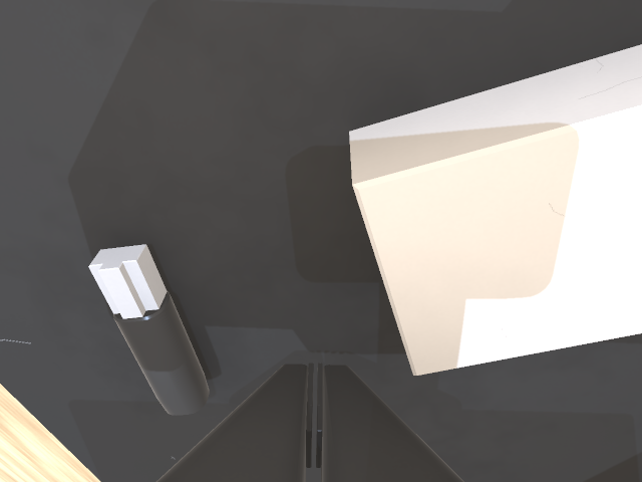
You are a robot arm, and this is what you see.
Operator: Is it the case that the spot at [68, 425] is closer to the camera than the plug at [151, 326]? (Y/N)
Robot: N
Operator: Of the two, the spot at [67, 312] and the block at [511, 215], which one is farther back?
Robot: the spot at [67, 312]
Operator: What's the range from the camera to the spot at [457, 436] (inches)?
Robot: around 6.1 in
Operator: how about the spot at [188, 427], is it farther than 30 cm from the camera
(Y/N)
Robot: N
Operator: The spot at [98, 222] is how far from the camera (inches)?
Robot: around 4.4 in
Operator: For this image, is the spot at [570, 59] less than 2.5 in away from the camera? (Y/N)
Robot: N
